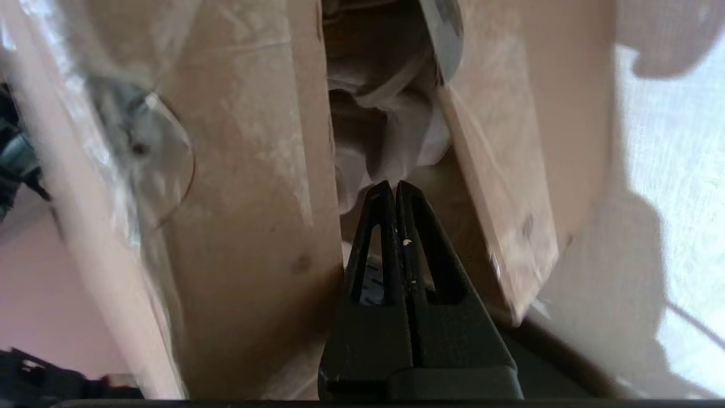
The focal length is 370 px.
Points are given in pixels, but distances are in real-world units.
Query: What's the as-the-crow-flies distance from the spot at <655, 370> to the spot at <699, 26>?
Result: 37.4 cm
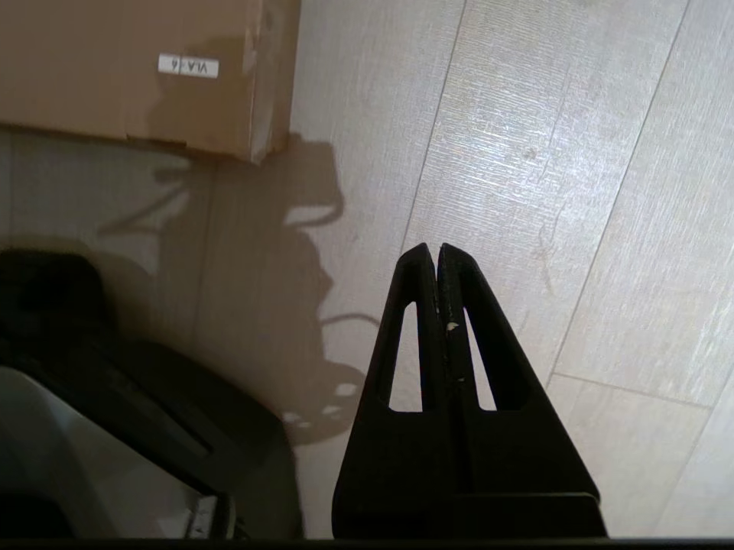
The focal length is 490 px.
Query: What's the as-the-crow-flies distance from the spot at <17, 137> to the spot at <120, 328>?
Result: 22.2 cm
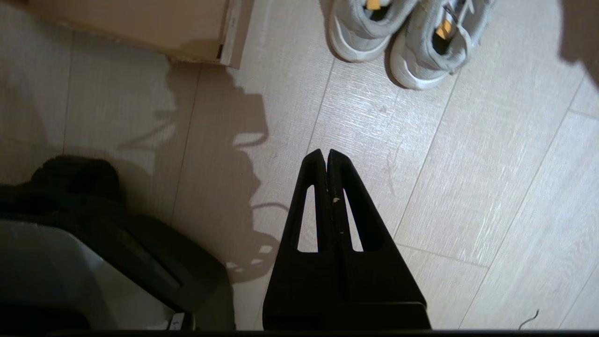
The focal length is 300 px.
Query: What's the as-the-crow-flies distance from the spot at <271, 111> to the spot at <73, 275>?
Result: 34.0 cm
